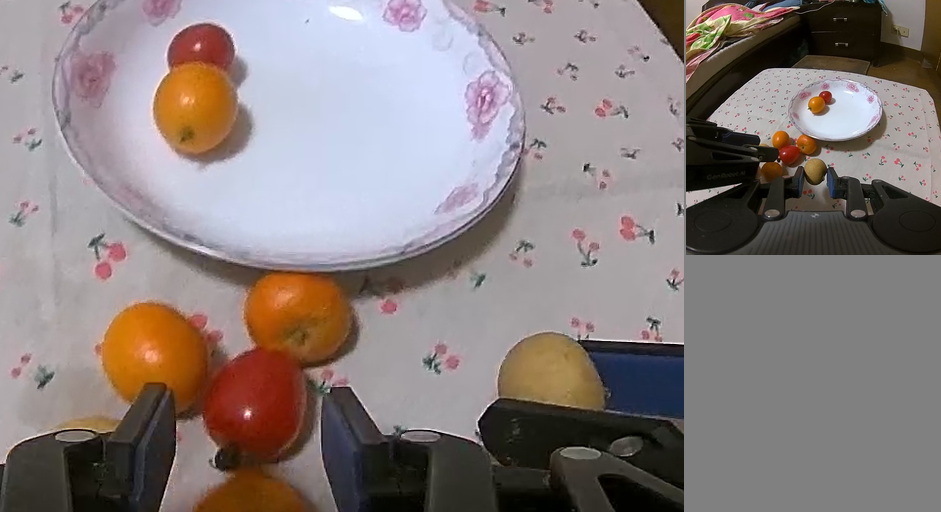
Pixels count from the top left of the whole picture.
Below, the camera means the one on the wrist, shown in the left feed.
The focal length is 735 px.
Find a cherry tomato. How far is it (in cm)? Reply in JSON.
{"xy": [200, 47], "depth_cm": 29.4}
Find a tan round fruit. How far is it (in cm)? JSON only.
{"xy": [551, 373], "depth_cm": 16.5}
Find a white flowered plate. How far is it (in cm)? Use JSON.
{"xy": [492, 182], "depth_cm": 25.4}
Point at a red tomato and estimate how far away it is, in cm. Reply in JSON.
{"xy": [258, 403], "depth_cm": 21.1}
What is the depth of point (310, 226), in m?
0.27
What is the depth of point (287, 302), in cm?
23.0
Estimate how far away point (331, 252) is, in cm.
25.9
